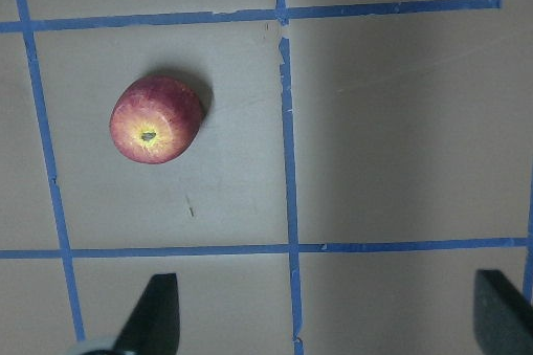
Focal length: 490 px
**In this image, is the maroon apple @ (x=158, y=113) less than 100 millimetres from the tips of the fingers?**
No

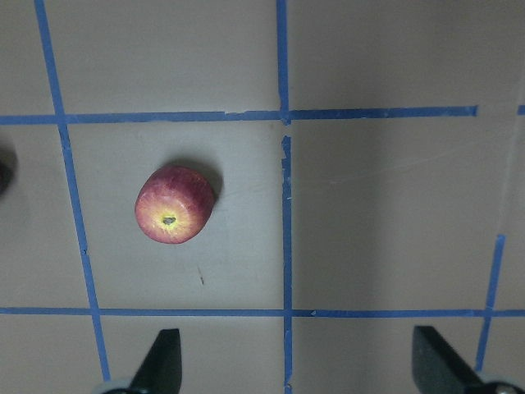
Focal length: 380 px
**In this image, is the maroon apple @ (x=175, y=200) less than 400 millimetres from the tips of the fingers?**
Yes

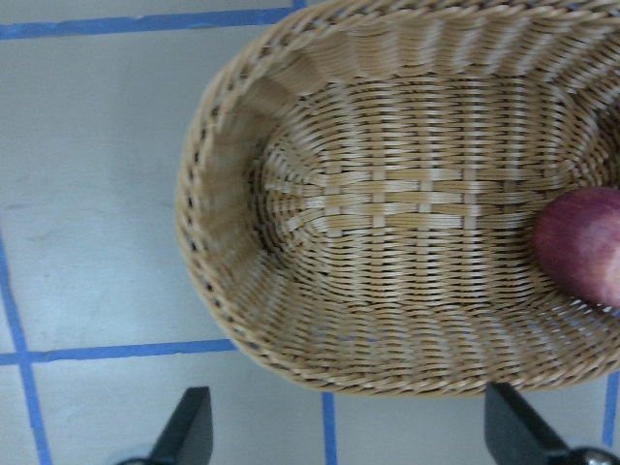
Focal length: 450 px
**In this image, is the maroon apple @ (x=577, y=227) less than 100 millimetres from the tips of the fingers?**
No

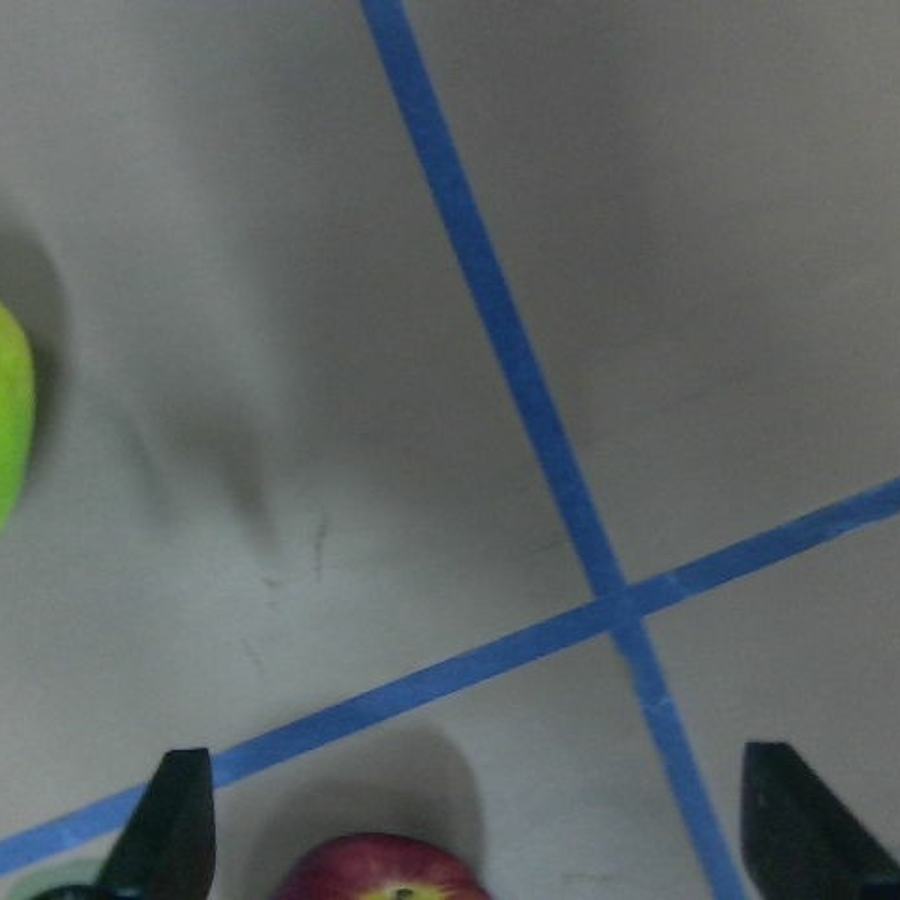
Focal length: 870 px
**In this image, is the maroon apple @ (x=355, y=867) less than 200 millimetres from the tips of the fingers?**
Yes

